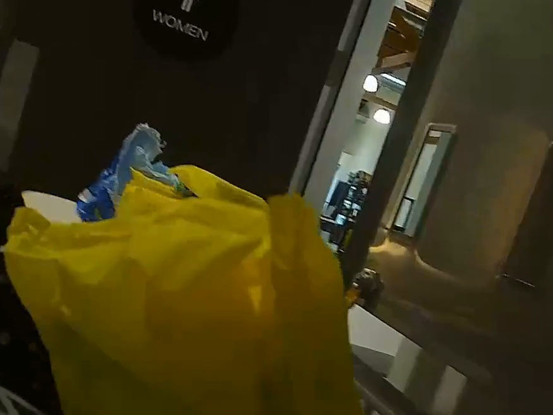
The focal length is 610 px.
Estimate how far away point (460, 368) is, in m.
0.376
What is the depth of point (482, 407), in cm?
35.5
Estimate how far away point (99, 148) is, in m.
1.678
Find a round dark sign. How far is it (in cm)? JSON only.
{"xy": [184, 0], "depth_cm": 162.6}
